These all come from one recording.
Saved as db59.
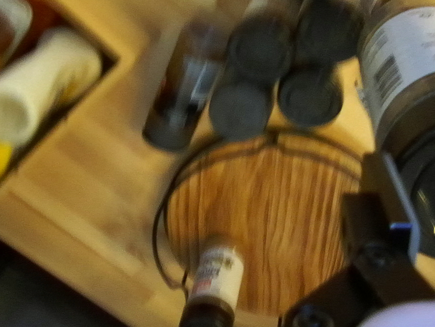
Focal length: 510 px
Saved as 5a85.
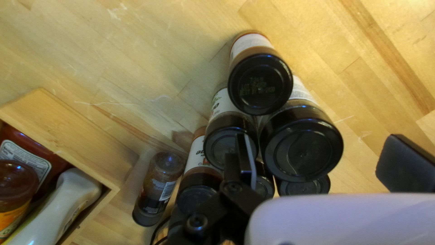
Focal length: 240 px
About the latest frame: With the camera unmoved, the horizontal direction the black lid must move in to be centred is left.
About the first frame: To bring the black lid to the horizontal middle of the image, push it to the left.
